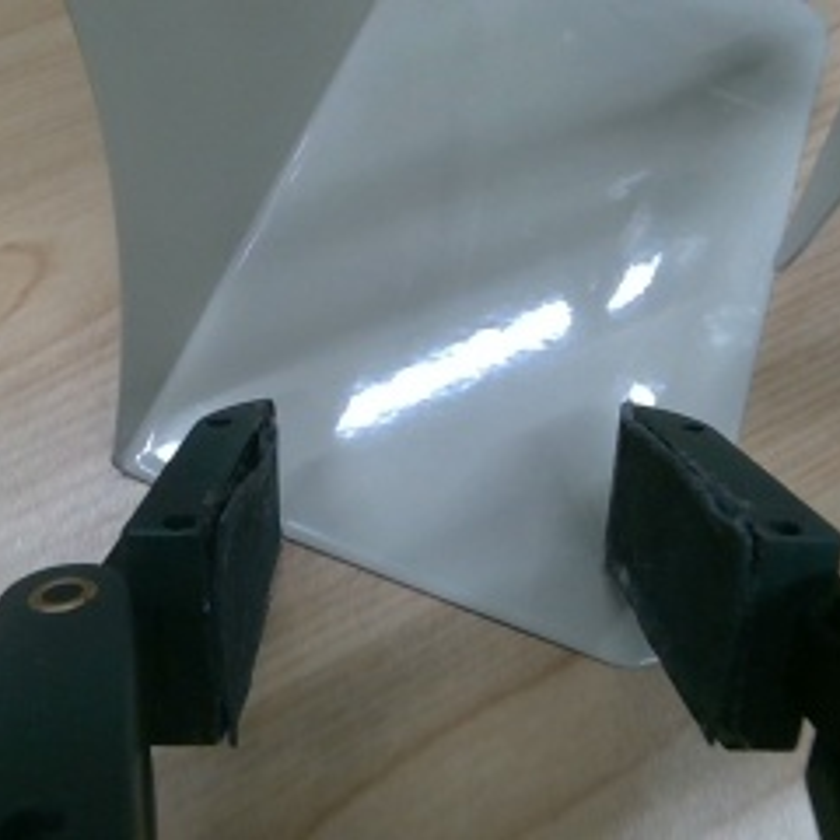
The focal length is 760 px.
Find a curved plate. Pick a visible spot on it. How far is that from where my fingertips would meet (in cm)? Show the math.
Where the fingertips would meet: at (440, 471), depth: about 11.4 cm
Curved plate: at (502, 274), depth: about 12.4 cm
Ahead = object depth - fingertip depth = 12.4 - 11.4 = 1.0 cm
Right of the fingertips: about 1.1 cm
Down from the fingertips: about -3.1 cm
Straight-line distance = sqrt(ahead^2 + right^2 + down^2) = sqrt(1.0^2 + 1.1^2 + (-3.1)^2) = 3.4 cm
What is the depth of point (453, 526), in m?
0.110
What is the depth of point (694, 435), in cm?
8.3
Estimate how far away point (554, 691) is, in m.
0.102
